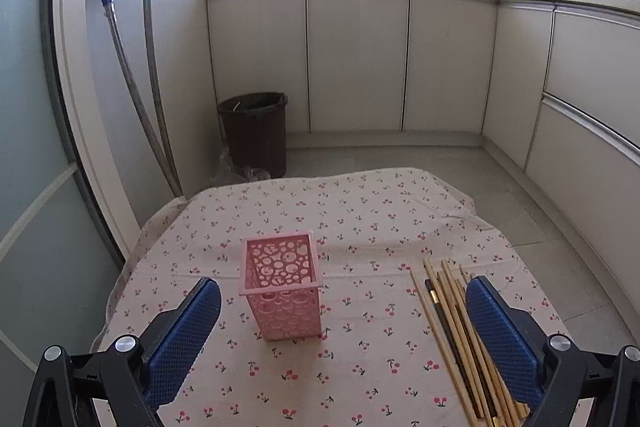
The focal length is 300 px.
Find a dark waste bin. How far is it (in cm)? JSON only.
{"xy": [253, 118], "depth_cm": 94.2}
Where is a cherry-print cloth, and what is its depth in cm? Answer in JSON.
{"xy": [365, 395], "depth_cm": 25.8}
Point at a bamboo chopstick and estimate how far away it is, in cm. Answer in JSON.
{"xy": [422, 291], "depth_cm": 37.4}
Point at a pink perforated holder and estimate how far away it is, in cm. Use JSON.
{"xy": [280, 269], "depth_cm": 34.1}
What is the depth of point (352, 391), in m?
0.262
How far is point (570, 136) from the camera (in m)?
0.734
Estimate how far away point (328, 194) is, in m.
0.554
